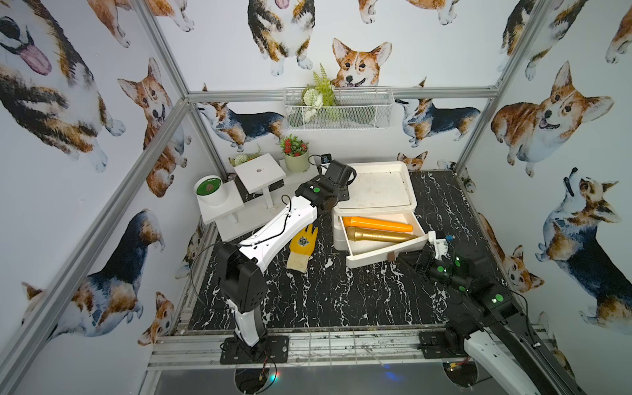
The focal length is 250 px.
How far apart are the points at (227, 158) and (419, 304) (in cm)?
103.6
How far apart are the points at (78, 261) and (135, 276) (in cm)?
21.5
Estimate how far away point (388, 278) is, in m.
0.897
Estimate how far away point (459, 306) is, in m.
0.837
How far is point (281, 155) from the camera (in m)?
0.965
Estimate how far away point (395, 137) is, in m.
1.144
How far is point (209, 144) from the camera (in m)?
1.092
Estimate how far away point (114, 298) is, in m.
0.622
